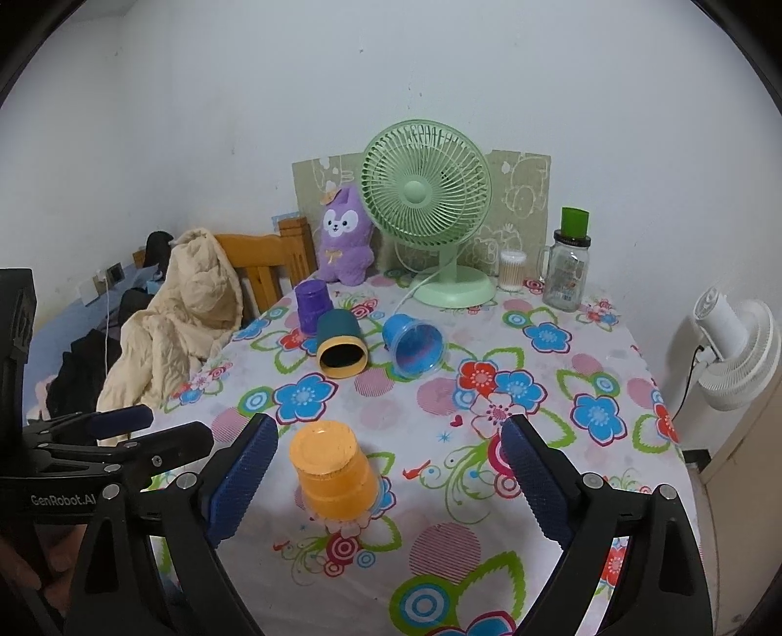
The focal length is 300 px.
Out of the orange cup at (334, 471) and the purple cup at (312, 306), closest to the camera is the orange cup.
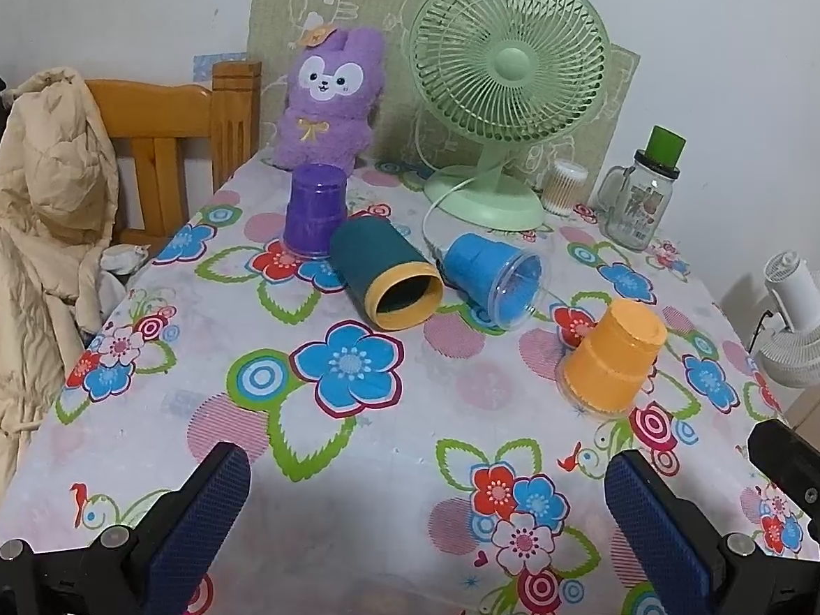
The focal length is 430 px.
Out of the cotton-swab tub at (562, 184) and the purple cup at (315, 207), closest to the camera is the purple cup.
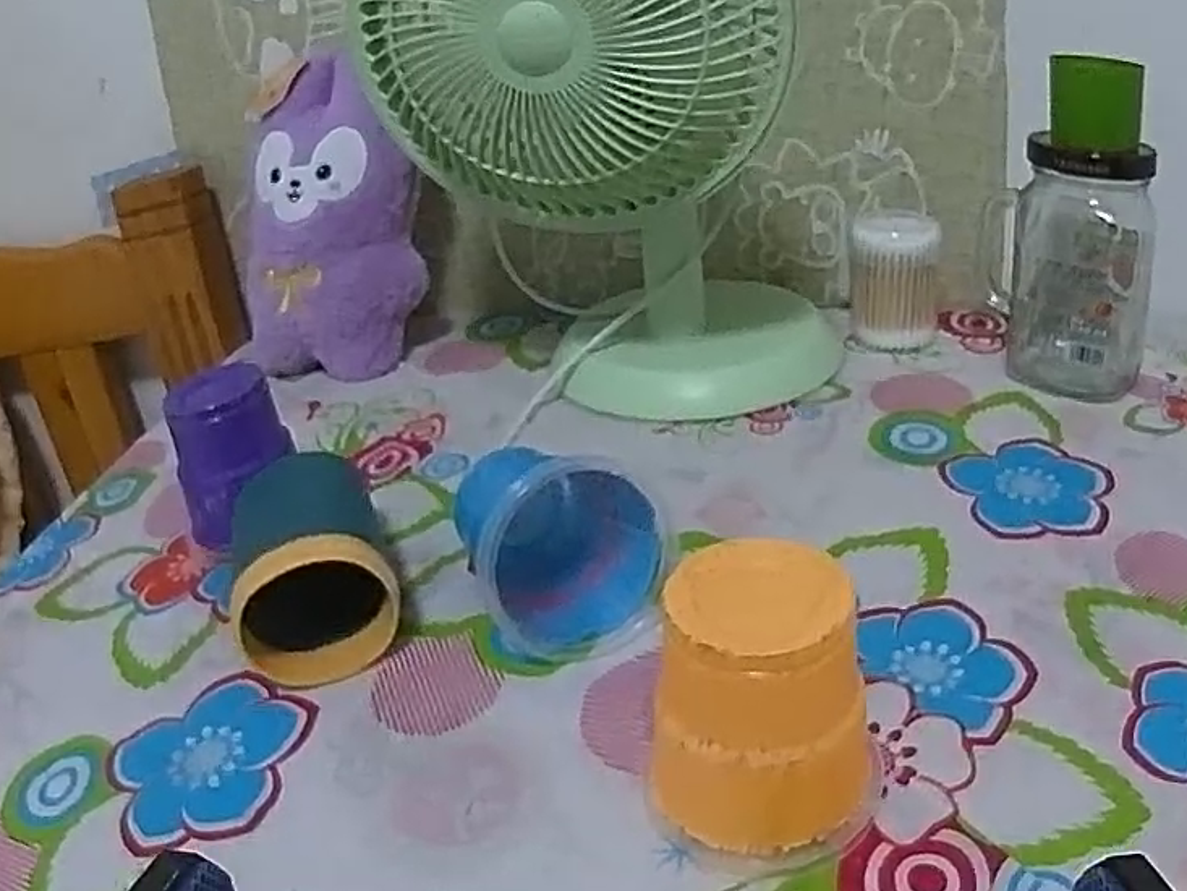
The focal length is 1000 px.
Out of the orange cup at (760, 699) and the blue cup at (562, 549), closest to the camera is the orange cup.
